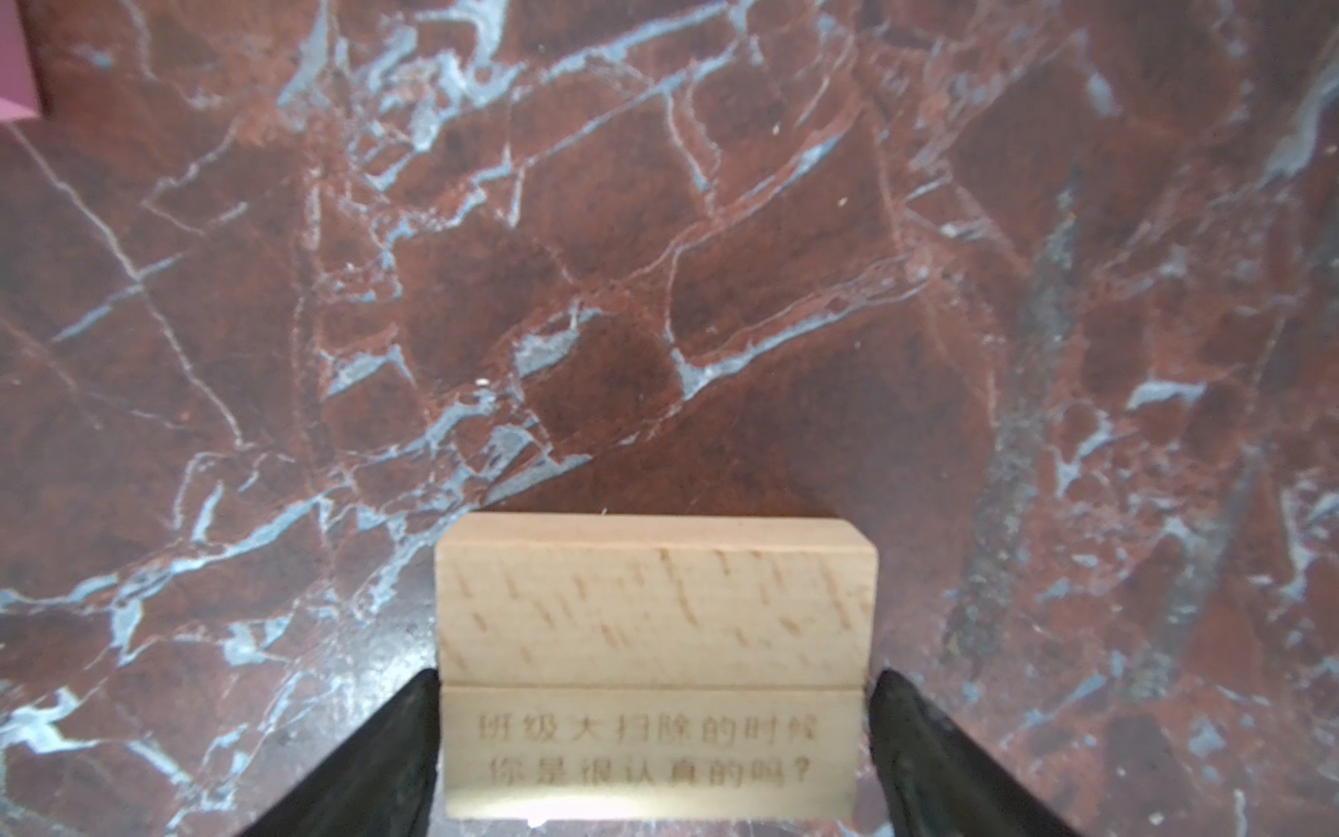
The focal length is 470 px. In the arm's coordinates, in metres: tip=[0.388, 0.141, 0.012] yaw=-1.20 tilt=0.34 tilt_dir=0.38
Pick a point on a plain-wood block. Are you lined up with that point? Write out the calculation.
Plain-wood block: at (653, 602)
Spot straight below the gripper: (647, 691)
Error right in the picture ≈ 0.001 m
Error up in the picture ≈ 0.023 m
Picture right, in the arm's axes = (cos(yaw), sin(yaw)) = (cos(-1.20), sin(-1.20)) = (0.362, -0.932)
Picture up, in the arm's axes = (-sin(yaw), cos(yaw)) = (0.932, 0.362)
Move = error right * picture right + error up * picture up = 0.001 * (0.362, -0.932) + 0.023 * (0.932, 0.362) = (0.022, 0.007) m
Target = tip + move = (0.388, 0.141) + (0.022, 0.007) = (0.410, 0.148) m
Length of the move = sqrt(0.022^2 + 0.007^2) = 0.023 m
Lined up (within 0.02 m)? 0.023 >= 0.02, so no
